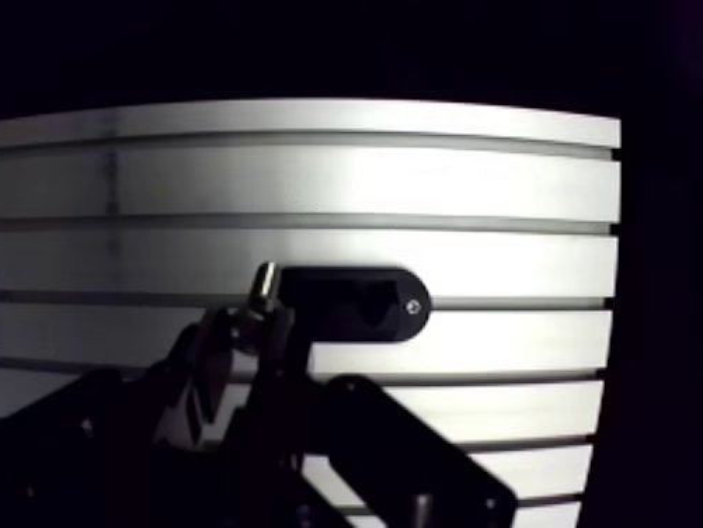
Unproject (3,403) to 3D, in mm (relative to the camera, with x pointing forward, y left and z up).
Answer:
(334, 263, -104)

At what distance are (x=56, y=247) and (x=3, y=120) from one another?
0.336 feet

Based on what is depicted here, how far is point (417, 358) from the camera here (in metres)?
0.333

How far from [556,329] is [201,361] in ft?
0.854

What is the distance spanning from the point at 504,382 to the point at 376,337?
0.320 ft

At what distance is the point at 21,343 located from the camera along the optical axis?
12.89 inches

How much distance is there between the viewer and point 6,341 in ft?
1.073

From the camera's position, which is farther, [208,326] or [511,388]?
[511,388]

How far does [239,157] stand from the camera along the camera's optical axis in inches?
12.41

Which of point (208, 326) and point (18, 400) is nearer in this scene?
point (208, 326)

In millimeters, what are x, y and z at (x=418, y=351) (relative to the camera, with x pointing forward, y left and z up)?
(333, -42, -55)

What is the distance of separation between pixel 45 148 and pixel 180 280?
0.442 feet

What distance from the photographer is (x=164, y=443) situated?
0.106m

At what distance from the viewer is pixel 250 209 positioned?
319 mm

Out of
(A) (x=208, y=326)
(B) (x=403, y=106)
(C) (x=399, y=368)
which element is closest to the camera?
(A) (x=208, y=326)

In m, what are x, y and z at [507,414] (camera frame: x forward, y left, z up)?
(0.340, -0.104, -0.100)

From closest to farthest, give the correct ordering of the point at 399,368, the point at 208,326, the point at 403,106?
the point at 208,326
the point at 403,106
the point at 399,368

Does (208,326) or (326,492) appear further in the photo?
(326,492)

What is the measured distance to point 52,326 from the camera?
32.6cm

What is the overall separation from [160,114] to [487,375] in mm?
268

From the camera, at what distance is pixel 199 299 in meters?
0.330

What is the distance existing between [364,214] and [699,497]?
1772mm

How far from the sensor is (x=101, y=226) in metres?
0.322
